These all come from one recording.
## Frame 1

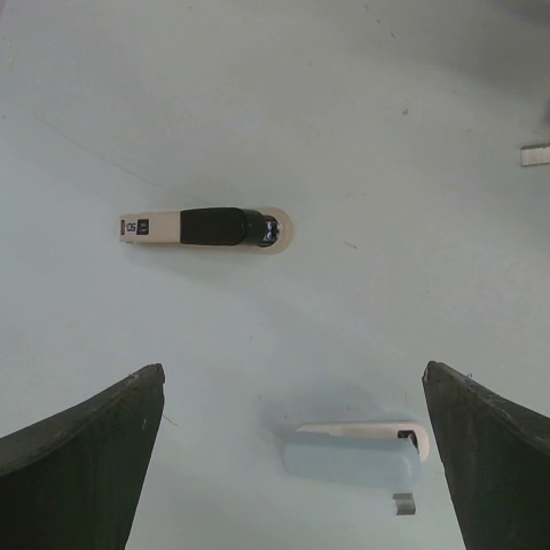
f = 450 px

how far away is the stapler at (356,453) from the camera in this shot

I'd say 29.1 cm.

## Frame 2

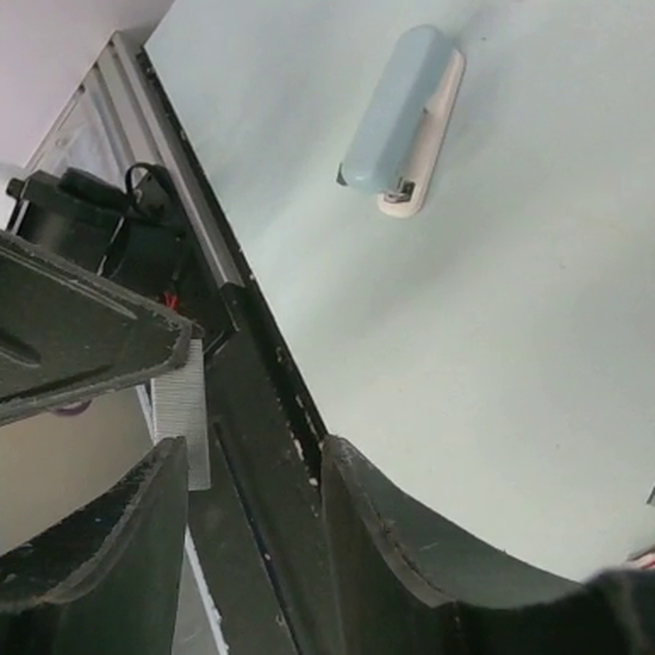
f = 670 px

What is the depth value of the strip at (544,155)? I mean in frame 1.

28.8 cm, roughly.

